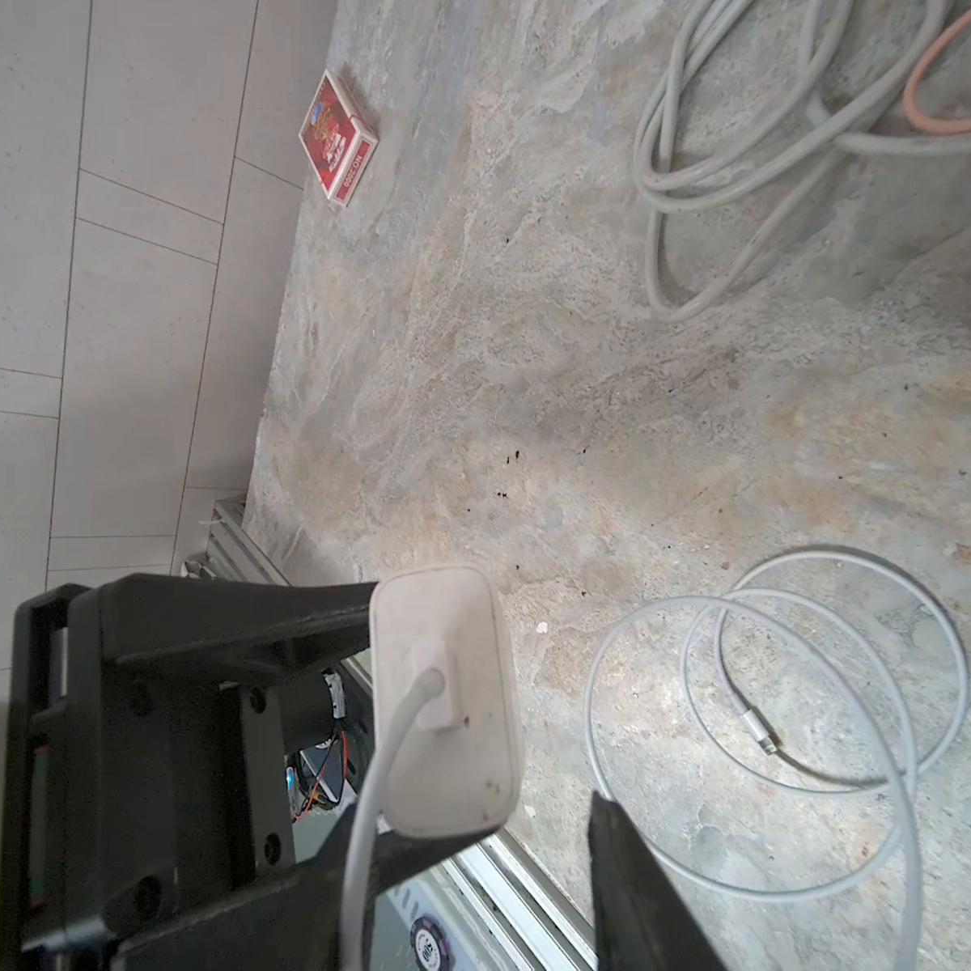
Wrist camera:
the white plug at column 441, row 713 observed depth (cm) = 10.2
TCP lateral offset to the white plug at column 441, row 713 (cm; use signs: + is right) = -0.9
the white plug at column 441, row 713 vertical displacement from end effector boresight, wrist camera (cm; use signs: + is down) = -1.1
